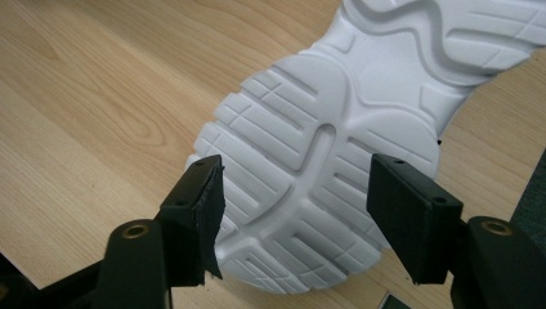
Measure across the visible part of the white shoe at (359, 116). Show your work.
Real size ≈ 7.8 cm
Opposite edges: (284, 59), (434, 174)
Size in the image = √((434 - 284)² + (174 - 59)²) = 189 px
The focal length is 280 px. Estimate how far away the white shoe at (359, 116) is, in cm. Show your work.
Distance from the camera = focal length · real size / size in the image = 280 · 7.8 / 189 = 11.6 cm
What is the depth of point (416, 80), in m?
0.115
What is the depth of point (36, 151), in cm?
19.9
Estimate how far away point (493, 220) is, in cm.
6.7
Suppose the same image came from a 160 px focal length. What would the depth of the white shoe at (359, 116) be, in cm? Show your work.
Distance from the camera = focal length · real size / size in the image = 160 · 7.8 / 189 = 6.6 cm
